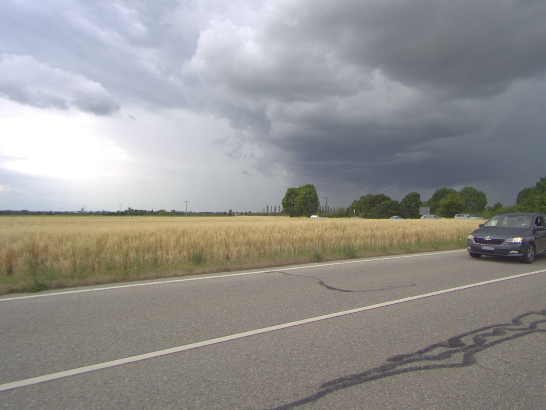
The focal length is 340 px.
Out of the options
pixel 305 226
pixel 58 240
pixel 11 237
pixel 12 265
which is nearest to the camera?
pixel 12 265

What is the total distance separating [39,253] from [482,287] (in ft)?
30.5

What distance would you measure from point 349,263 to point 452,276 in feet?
8.41

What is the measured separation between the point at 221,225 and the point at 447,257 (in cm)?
722

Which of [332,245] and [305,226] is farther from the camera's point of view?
[305,226]

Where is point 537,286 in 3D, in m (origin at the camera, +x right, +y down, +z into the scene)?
(5.17, 1.52, 6.58)

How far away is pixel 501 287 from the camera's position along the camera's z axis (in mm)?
6338

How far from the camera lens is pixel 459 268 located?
8.61 m

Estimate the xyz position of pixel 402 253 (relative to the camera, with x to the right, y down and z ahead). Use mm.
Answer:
(4400, 1566, 11408)

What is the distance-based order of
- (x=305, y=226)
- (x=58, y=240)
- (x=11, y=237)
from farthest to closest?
(x=305, y=226) → (x=58, y=240) → (x=11, y=237)

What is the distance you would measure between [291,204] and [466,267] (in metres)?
69.7

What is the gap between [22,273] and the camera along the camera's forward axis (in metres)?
7.31

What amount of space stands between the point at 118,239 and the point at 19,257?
2183 millimetres

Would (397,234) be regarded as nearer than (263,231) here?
No

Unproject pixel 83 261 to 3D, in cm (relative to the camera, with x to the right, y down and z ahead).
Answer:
(-440, 127, 774)

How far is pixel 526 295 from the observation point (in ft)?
19.3

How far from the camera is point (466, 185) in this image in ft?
255

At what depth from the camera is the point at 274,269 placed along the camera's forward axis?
8.30 m

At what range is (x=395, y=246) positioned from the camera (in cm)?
1231

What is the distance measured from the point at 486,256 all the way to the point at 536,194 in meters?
74.4

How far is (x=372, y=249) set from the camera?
11.5 metres

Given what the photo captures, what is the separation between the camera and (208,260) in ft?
29.0

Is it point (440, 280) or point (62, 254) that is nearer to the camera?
point (440, 280)
